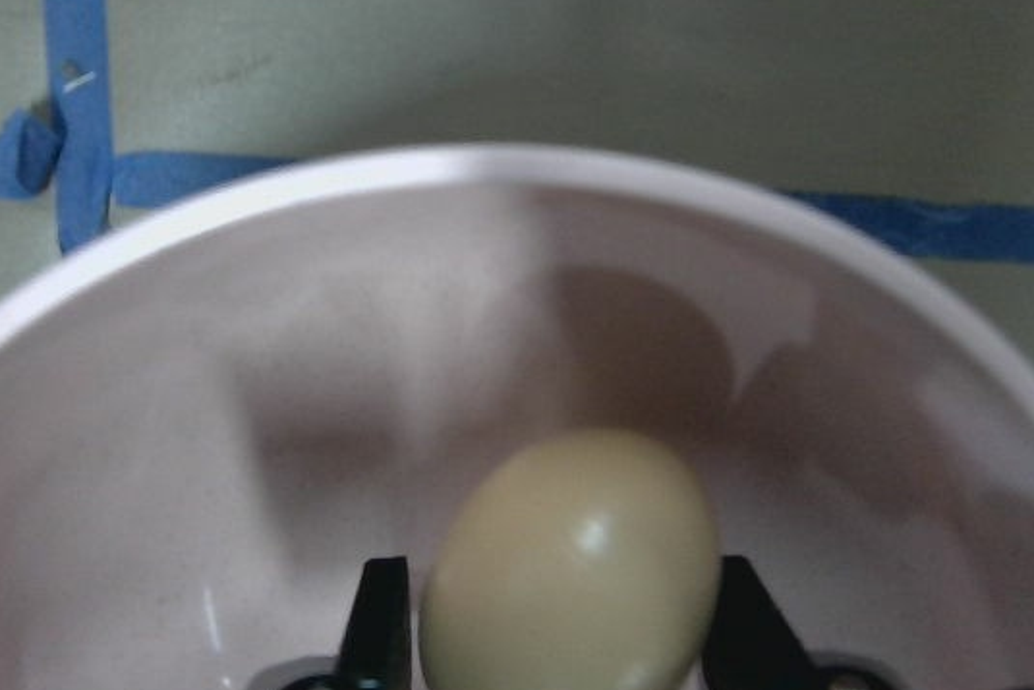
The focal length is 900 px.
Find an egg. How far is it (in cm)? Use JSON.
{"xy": [571, 586], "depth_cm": 12.9}
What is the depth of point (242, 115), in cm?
14.7
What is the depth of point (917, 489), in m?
0.161
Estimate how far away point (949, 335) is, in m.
0.156
